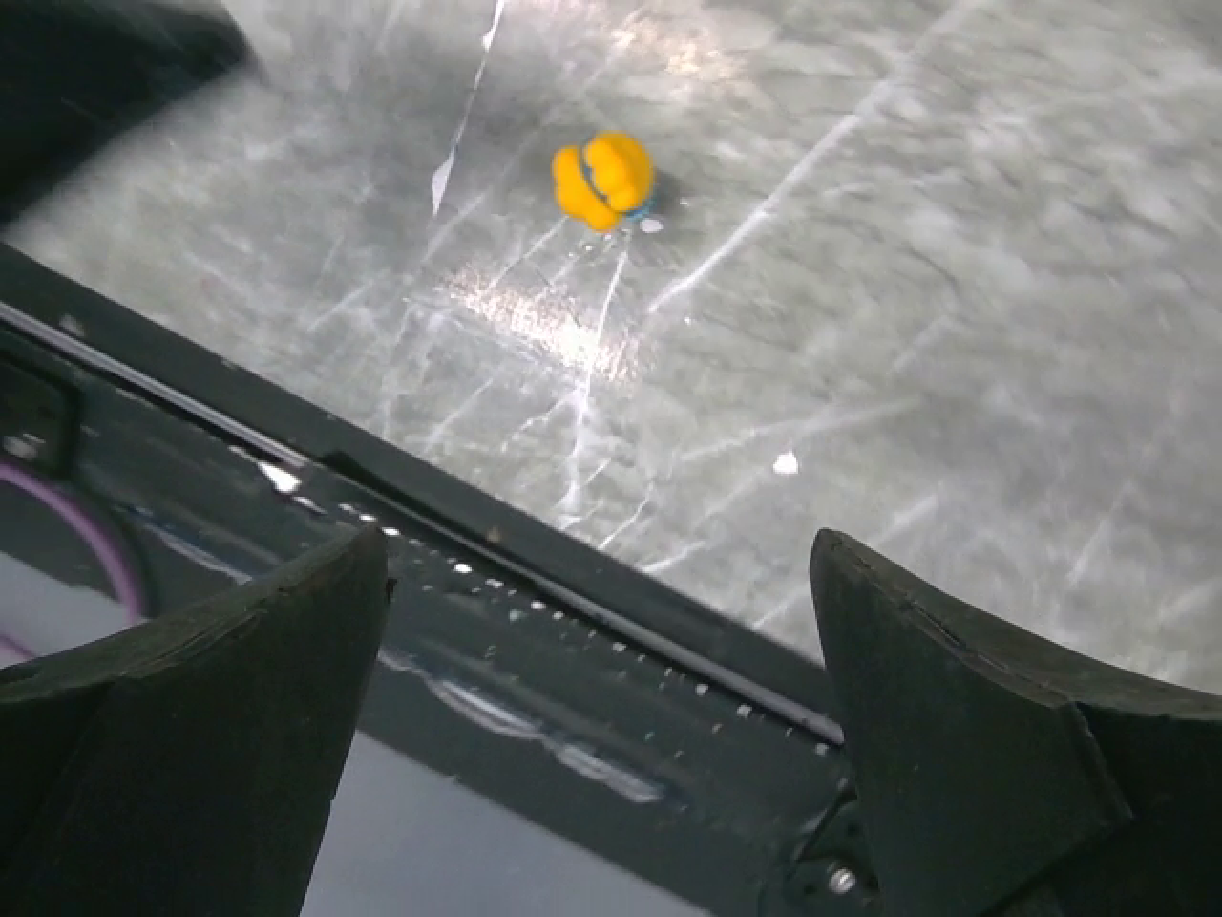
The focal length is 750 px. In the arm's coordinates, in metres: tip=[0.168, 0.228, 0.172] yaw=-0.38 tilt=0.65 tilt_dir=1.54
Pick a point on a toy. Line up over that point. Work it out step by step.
Toy: pixel (604, 176)
Going straight down, the gripper lands at: (719, 397)
Gap right in the picture: about -0.032 m
Gap up in the picture: about 0.080 m
Picture right, in the arm's axes = (cos(yaw), sin(yaw)) = (cos(-0.38), sin(-0.38)) = (0.929, -0.371)
Picture up, in the arm's axes = (-sin(yaw), cos(yaw)) = (0.371, 0.929)
Move = gap right * picture right + gap up * picture up = -0.032 * (0.929, -0.371) + 0.080 * (0.371, 0.929) = (0.000, 0.086) m
Target = tip + move = (0.168, 0.228) + (0.000, 0.086) = (0.168, 0.314) m
Distance to move = sqrt(0.000^2 + 0.086^2) = 0.086 m
Lined up before moving (within 0.02 m)? 0.086 >= 0.02, so no
